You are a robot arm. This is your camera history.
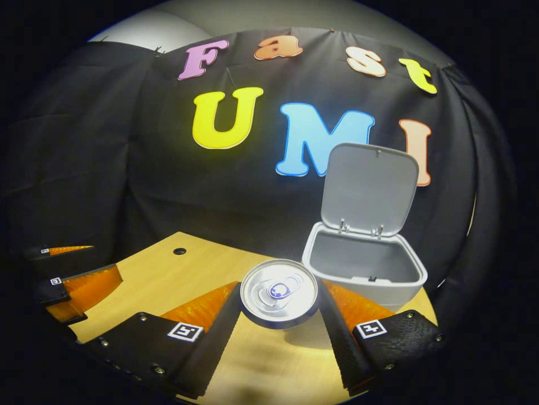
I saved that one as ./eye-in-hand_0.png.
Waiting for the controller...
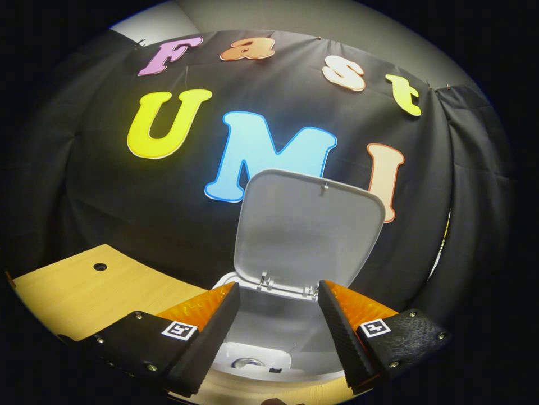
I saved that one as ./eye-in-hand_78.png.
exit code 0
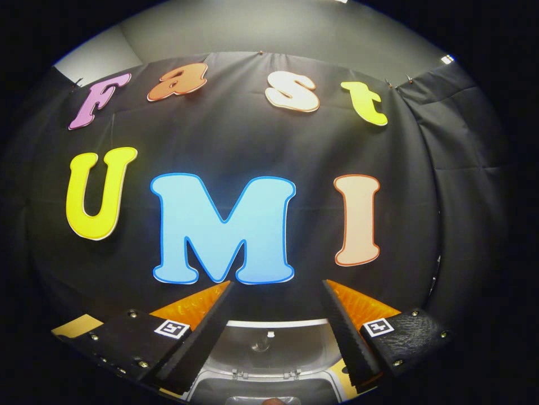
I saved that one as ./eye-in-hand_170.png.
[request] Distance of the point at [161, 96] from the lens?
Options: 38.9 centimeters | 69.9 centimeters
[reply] 38.9 centimeters
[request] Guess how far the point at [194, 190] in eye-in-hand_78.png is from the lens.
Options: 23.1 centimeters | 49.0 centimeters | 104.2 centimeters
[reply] 49.0 centimeters
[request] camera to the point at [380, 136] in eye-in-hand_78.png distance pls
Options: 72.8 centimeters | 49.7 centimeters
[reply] 49.7 centimeters
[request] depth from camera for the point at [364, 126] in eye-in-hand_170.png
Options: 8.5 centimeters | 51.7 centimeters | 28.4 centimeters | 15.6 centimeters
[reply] 51.7 centimeters
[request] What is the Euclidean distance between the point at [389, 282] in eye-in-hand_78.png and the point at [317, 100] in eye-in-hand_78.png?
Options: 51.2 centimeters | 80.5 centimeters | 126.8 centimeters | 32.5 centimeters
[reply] 80.5 centimeters
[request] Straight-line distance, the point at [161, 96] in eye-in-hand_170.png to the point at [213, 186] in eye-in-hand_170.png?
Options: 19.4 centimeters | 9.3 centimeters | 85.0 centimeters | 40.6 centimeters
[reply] 40.6 centimeters
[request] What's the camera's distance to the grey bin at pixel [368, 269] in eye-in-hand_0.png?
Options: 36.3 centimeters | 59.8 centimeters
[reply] 36.3 centimeters
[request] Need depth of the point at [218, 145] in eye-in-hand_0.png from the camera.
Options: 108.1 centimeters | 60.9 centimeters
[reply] 60.9 centimeters
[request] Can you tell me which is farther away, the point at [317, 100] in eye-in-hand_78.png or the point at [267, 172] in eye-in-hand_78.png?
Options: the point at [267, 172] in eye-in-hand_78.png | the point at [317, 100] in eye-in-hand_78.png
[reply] the point at [317, 100] in eye-in-hand_78.png
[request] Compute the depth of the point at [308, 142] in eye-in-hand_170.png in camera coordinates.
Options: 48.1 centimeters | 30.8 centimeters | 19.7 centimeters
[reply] 48.1 centimeters
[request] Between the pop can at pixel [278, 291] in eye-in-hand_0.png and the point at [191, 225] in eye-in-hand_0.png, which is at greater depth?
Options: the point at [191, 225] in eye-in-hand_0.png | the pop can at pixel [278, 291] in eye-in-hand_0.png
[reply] the point at [191, 225] in eye-in-hand_0.png
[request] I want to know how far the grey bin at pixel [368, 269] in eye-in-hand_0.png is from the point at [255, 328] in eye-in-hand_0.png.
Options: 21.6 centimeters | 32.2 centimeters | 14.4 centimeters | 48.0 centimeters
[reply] 32.2 centimeters
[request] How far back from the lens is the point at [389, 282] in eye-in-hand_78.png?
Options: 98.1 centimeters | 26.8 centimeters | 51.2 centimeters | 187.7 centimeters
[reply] 51.2 centimeters
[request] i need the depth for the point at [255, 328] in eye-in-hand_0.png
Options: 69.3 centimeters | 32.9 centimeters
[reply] 32.9 centimeters
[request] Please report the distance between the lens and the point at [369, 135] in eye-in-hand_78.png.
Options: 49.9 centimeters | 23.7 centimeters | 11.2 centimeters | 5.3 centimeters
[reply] 49.9 centimeters
